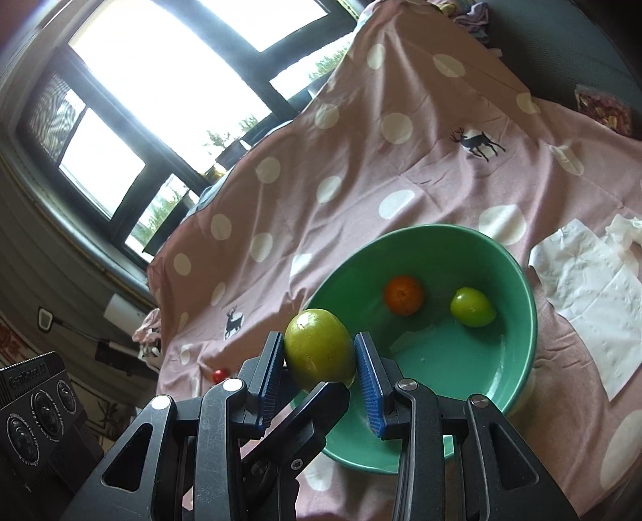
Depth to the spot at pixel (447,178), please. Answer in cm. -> Close to 33.5 cm.
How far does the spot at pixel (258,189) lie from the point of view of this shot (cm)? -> 56.7 cm, roughly.
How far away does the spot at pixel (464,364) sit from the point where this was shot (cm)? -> I'd say 17.9 cm.
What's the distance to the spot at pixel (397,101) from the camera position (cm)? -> About 38.9 cm from the camera.
